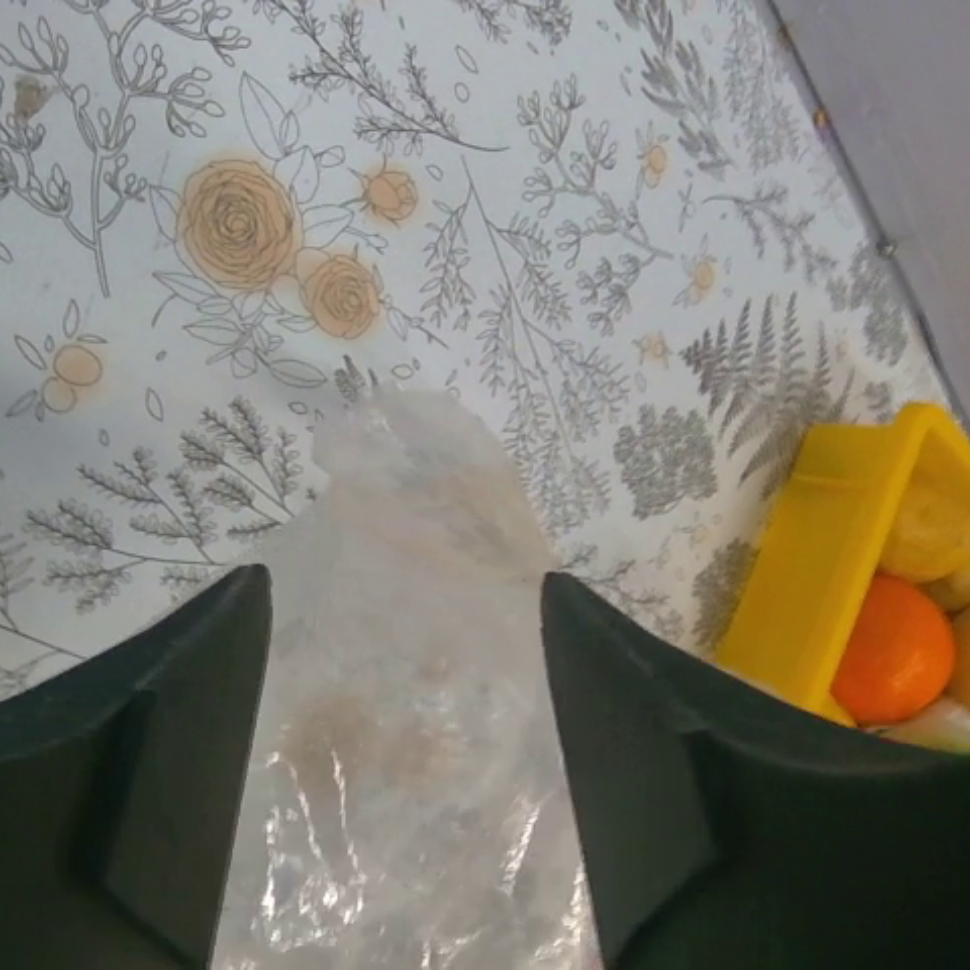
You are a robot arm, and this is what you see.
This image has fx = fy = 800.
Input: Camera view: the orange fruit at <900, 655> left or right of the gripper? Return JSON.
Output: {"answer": "right"}
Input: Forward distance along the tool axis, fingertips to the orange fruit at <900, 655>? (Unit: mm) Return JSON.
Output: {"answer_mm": 100}
